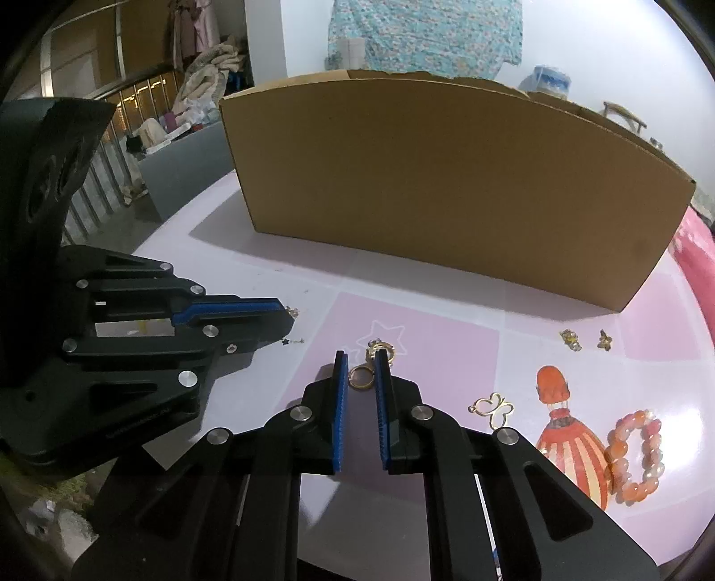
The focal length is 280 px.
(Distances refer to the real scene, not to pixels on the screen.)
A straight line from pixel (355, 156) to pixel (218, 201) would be 20.7 centimeters long.
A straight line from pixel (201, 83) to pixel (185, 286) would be 203.4 centimeters long.
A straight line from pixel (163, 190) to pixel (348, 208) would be 145.1 centimeters long.
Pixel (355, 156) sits 13.8 centimeters from the camera.
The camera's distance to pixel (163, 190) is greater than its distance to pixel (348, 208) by 89.8 centimeters.
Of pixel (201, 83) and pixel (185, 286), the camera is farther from pixel (201, 83).
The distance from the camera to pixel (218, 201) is 26.6 centimeters.
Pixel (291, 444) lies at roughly 6.5 centimeters from the camera.
